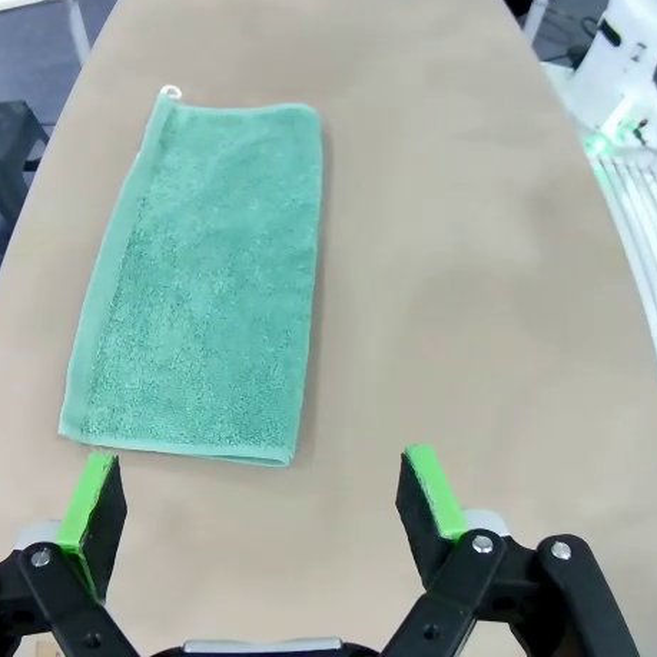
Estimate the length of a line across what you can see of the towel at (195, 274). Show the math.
Physical size ≈ 18.4 cm
Opposite edges: (96, 262), (313, 289)
Apparent size = √((313 - 96)² + (289 - 262)²) = 219 px
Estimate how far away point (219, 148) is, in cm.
48.2
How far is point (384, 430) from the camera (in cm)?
35.8
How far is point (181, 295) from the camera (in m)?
0.408
